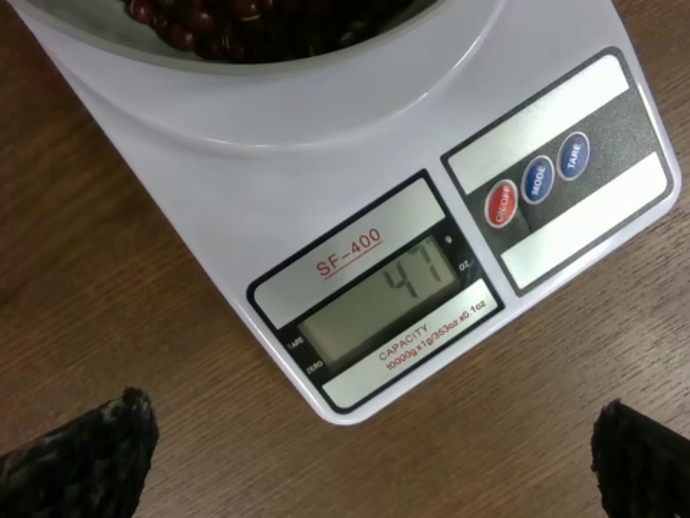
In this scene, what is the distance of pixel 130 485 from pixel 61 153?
119 millimetres

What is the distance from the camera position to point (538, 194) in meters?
0.150

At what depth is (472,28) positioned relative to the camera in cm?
12.5

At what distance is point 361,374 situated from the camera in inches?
6.15

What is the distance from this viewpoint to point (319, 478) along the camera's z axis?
7.02 inches

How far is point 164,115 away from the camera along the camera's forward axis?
126mm

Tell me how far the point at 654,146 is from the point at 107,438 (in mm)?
175

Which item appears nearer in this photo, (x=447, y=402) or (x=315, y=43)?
(x=315, y=43)

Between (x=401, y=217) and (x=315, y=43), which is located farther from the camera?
(x=401, y=217)

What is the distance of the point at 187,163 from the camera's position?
5.52 inches

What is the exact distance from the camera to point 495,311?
0.157 m

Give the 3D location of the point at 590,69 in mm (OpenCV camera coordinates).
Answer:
(78, -60, 142)

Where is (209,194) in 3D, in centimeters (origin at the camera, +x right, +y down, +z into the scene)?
(-4.0, -1.9, 14.2)

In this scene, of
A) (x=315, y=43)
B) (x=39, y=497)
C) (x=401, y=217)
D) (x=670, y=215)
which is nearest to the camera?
(x=39, y=497)

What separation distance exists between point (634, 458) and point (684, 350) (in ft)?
0.439

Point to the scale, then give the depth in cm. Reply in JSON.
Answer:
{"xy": [210, 158], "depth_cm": 14.0}

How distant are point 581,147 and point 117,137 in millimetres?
143

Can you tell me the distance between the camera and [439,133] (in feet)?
0.468
